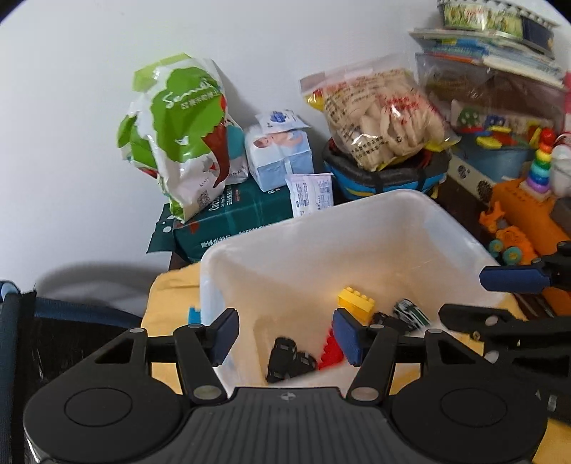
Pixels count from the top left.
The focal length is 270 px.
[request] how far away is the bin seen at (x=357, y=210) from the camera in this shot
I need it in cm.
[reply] The depth is 29.4 cm.
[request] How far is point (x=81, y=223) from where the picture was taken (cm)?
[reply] I'd say 56.4 cm.
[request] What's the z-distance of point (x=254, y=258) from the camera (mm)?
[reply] 297 mm, roughly.
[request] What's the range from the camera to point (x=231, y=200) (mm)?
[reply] Approximately 456 mm.
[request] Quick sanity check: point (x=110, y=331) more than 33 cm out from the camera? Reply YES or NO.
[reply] YES.
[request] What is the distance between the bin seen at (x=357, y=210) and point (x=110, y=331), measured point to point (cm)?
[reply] Roughly 63.4 cm.
